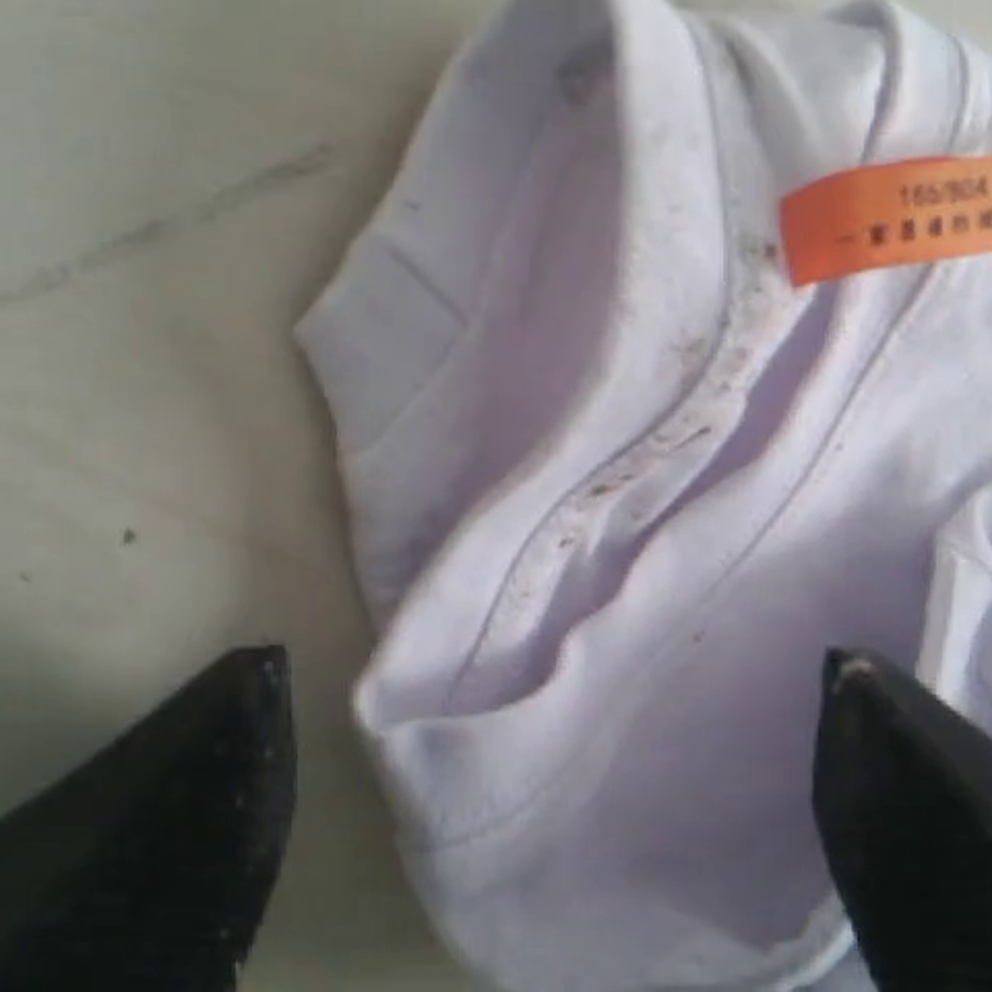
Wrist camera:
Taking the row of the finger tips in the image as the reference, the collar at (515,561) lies above it.
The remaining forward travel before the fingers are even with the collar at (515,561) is 2.2 centimeters.
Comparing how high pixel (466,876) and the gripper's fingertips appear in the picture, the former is lower.
